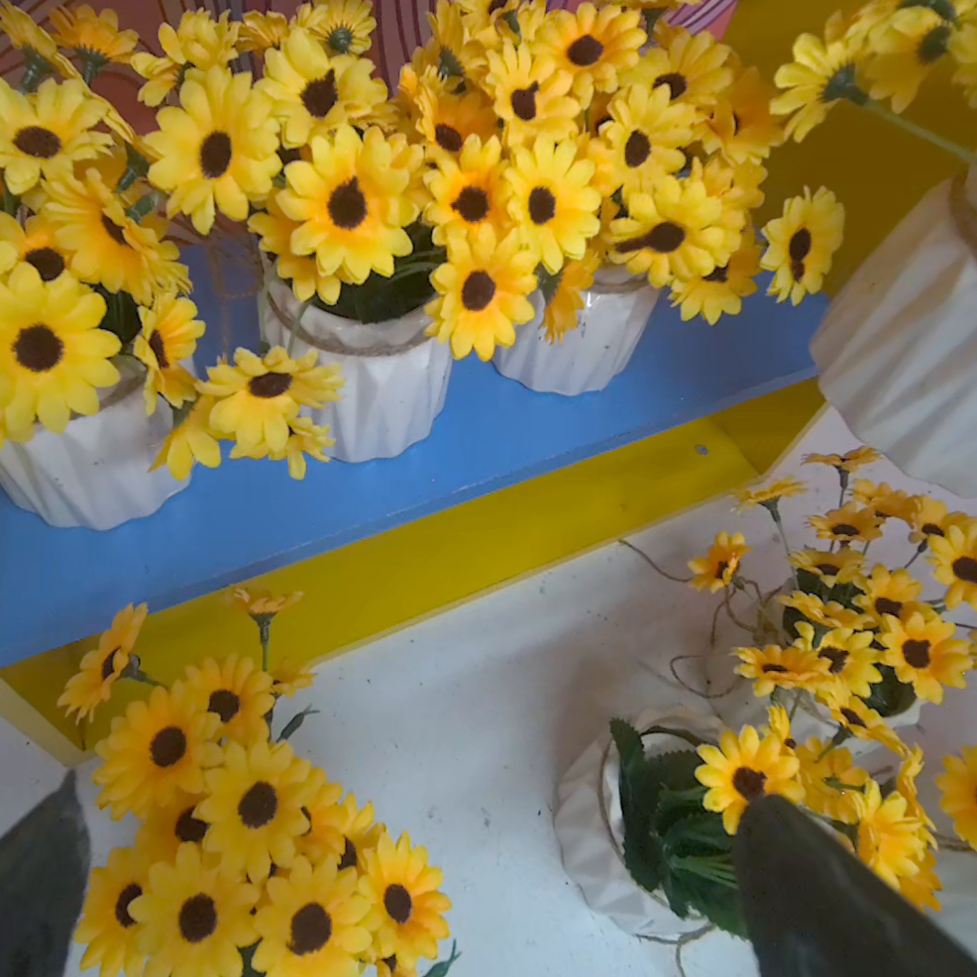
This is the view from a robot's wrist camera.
- How should I move, left or right, to get my gripper in line with the held pot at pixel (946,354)?
= right
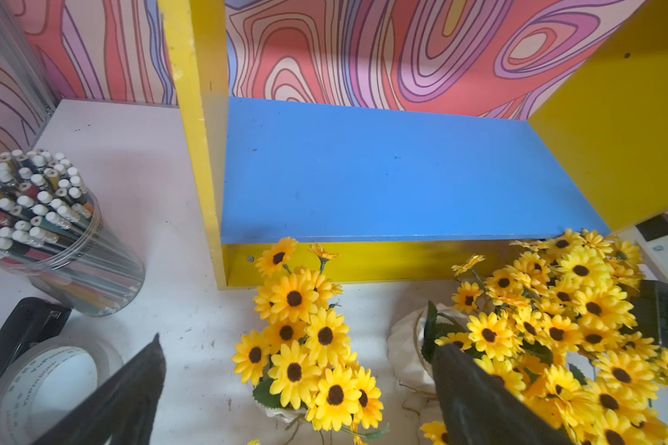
- How should I move, left or right, to get my gripper in line with the black stapler at pixel (17,344)?
= left
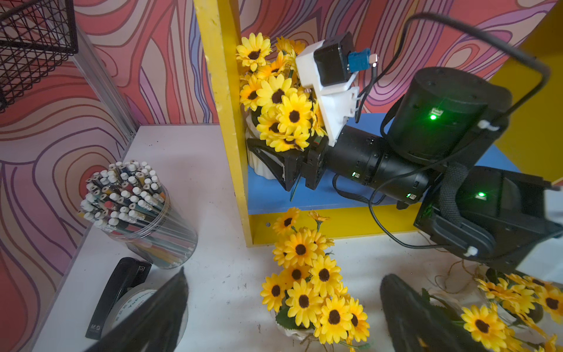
- How should I move, left or right, to get my gripper in line with the black stapler at pixel (119,292)?
= left
